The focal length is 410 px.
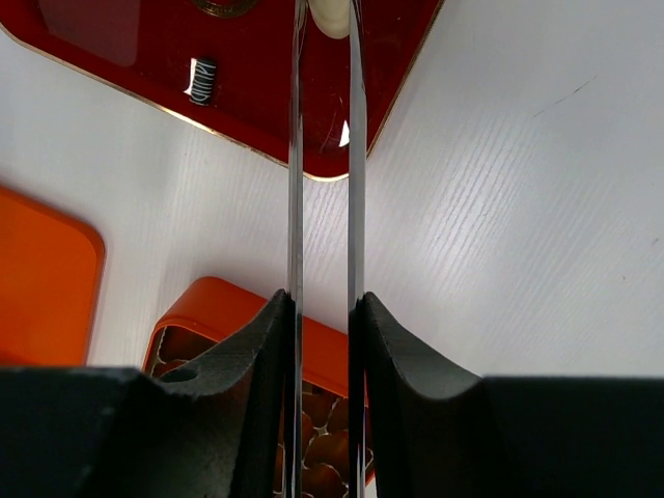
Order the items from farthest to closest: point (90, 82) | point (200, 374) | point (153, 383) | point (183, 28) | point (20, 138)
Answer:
point (20, 138), point (90, 82), point (183, 28), point (200, 374), point (153, 383)

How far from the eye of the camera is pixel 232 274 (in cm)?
30.5

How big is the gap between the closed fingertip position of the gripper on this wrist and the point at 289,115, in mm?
141

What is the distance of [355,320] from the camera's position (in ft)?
0.426

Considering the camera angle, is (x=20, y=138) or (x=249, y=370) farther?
(x=20, y=138)

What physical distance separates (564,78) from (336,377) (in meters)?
0.224

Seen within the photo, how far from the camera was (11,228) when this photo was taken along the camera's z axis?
0.308m

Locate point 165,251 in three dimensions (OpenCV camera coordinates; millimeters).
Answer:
(-126, 2, 304)

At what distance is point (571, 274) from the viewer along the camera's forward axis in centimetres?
26.9

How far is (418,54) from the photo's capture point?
0.214 m

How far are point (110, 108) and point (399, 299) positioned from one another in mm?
234

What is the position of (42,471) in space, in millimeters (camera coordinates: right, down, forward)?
(-21, 16, 29)

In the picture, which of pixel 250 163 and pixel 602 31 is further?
pixel 250 163

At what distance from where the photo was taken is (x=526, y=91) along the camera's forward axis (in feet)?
0.745

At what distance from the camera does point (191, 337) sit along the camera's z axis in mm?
291

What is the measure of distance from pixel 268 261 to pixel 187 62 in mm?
139

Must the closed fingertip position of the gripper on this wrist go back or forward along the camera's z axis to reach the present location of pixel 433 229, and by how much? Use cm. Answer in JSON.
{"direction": "forward", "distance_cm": 12.0}

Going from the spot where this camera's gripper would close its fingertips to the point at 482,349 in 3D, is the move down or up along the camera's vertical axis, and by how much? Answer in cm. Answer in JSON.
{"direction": "down", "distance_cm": 5.7}

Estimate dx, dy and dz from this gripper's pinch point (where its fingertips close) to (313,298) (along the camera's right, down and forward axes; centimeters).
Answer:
(-1.2, 1.9, 15.5)

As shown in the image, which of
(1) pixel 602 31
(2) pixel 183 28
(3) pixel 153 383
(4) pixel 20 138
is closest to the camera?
(3) pixel 153 383

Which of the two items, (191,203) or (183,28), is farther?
(191,203)

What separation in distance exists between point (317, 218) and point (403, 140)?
76mm

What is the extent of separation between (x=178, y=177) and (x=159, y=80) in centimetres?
6.2

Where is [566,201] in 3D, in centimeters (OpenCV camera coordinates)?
(14.4, -2.9, 25.0)

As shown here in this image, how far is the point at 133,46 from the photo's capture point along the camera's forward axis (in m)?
0.242

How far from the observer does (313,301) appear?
305 millimetres

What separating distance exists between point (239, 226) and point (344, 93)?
11.6 centimetres
